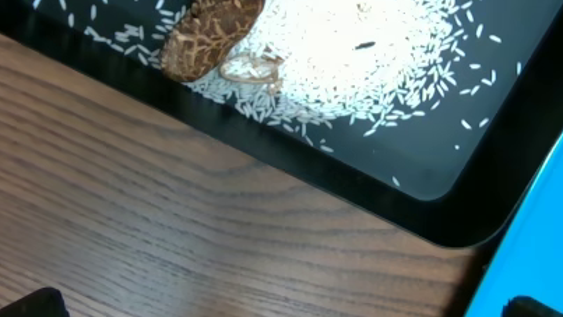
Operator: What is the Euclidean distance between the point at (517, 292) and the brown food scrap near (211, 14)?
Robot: 0.233 meters
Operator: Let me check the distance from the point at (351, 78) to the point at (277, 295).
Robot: 0.131 meters
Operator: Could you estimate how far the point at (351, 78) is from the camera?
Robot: 0.232 meters
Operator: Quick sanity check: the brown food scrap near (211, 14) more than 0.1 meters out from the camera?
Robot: Yes
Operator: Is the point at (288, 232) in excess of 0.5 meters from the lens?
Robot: No
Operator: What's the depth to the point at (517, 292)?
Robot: 0.267 meters
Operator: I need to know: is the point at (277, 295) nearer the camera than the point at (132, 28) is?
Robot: No
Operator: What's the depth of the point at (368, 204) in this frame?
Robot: 0.230 meters
